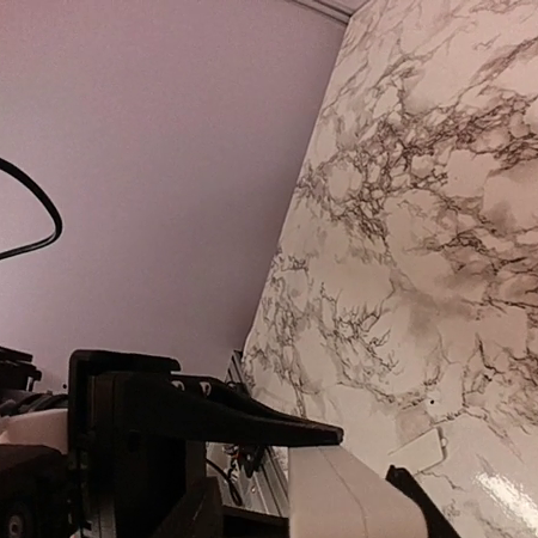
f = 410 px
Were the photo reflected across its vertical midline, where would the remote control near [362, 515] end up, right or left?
Left.
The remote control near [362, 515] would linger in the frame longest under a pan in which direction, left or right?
Right.
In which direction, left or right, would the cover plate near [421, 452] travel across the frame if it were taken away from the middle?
Right.
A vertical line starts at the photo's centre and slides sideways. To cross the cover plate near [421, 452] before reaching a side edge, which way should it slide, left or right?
Right.
